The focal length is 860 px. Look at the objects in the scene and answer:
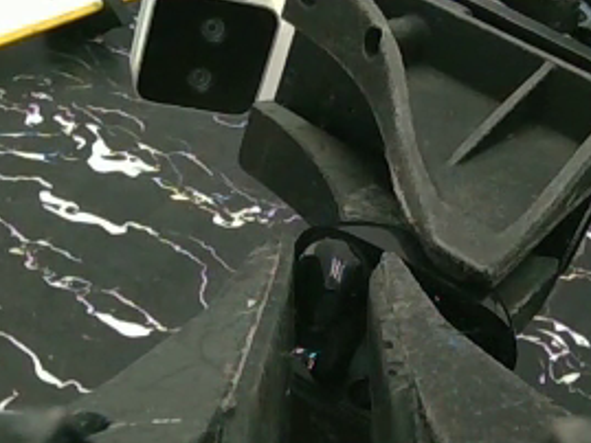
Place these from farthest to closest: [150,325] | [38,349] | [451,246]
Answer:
[150,325] > [38,349] > [451,246]

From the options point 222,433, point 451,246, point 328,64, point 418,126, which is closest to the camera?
point 222,433

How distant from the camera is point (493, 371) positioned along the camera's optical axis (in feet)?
0.303

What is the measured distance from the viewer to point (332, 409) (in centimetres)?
15.2

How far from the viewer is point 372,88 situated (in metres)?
0.207

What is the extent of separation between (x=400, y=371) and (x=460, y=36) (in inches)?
5.77

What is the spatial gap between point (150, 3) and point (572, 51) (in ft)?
0.423

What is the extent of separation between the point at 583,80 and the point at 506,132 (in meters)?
0.026

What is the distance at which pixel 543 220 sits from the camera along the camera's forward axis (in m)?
0.172

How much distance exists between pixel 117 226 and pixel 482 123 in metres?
0.290

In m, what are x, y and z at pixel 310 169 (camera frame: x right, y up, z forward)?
(0.004, 0.014, 0.237)

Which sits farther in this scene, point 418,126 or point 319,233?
point 418,126

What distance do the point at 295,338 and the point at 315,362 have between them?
1.1 centimetres

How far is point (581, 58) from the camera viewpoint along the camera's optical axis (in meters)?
0.221

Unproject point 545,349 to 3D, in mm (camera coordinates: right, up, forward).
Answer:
(132, -67, 453)

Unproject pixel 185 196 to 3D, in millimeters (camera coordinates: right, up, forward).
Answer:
(-61, 15, 493)

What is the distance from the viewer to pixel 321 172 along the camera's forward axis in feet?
0.757

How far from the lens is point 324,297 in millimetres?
138

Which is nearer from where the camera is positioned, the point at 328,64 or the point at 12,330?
the point at 328,64

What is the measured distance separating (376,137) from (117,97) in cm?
35.1

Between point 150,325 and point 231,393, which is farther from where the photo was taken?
point 150,325

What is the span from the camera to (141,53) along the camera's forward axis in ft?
0.902

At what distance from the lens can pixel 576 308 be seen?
48.6 cm
